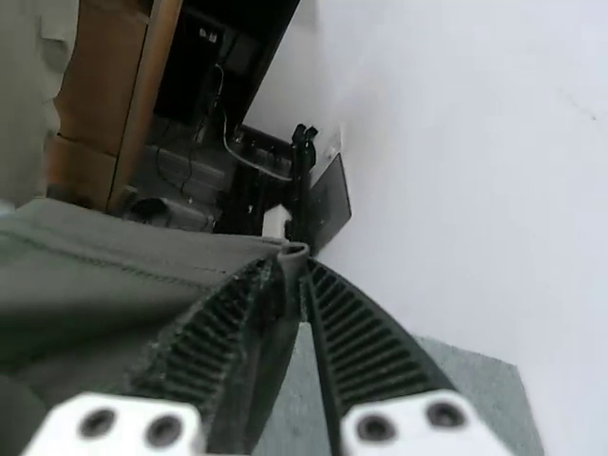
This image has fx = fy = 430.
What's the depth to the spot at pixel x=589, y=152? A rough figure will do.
492 millimeters.
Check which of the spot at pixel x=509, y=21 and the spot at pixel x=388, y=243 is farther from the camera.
The spot at pixel x=388, y=243.
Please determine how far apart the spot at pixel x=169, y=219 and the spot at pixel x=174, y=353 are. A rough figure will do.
1167 millimeters.
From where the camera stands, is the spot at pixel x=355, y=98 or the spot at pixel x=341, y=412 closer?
The spot at pixel x=341, y=412.
